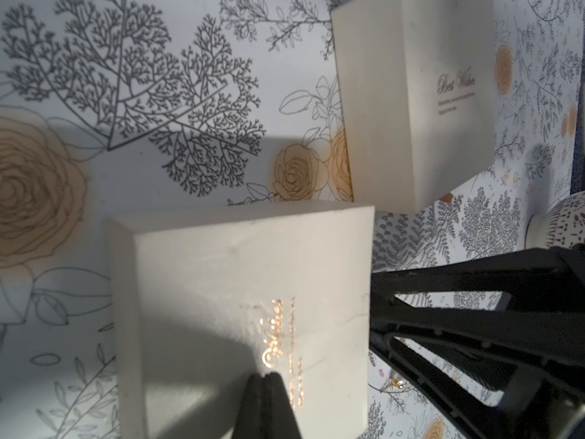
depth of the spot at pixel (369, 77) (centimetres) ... 14.4
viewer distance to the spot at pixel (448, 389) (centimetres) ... 13.8
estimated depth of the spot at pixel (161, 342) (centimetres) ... 7.6
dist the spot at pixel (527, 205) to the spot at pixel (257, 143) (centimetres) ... 37.3
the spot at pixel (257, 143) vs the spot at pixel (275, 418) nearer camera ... spot at pixel (275, 418)
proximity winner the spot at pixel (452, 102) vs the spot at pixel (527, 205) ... spot at pixel (452, 102)
